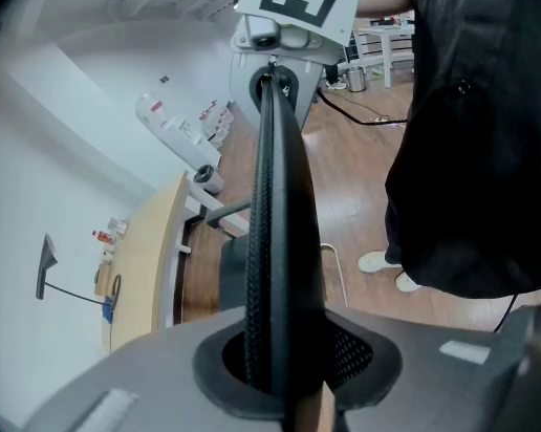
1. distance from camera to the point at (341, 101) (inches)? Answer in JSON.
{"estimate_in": 65.6}
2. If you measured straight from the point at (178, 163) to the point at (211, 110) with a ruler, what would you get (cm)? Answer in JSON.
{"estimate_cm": 147.2}
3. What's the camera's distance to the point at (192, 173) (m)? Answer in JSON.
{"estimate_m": 1.877}
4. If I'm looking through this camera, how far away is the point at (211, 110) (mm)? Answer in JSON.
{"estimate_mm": 2479}
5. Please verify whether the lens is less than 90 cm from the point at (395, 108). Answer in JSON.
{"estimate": false}
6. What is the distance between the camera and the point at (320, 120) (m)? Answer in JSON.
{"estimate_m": 1.647}
